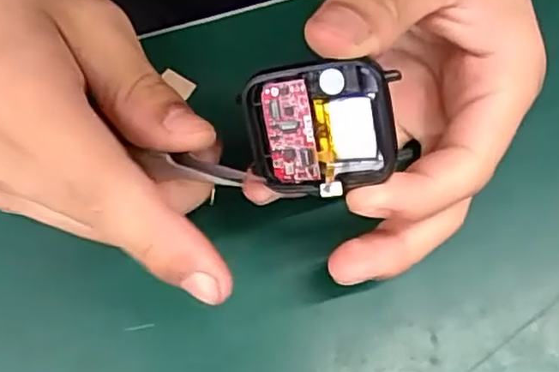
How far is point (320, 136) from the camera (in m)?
0.187
